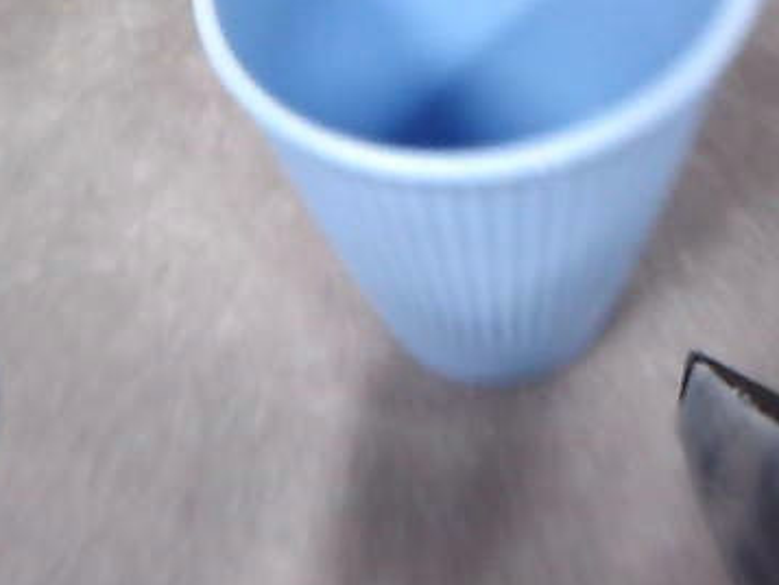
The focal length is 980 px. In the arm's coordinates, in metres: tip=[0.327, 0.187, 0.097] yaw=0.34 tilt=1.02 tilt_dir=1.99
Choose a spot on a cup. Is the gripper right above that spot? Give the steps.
Cup: pixel (489, 60)
Going straight down, the gripper lands at: (388, 558)
Error right in the picture ≈ 0.027 m
Error up in the picture ≈ 0.089 m
Picture right, in the arm's axes = (cos(yaw), sin(yaw)) = (cos(0.34), sin(0.34)) = (0.943, 0.333)
Picture up, in the arm's axes = (-sin(yaw), cos(yaw)) = (-0.333, 0.943)
Move = error right * picture right + error up * picture up = 0.027 * (0.943, 0.333) + 0.089 * (-0.333, 0.943) = (-0.004, 0.093) m
Target = tip + move = (0.327, 0.187) + (-0.004, 0.093) = (0.323, 0.280) m
Length of the move = sqrt((-0.004)^2 + 0.093^2) = 0.093 m
Lined up (within 0.02 m)? 0.093 >= 0.02, so no
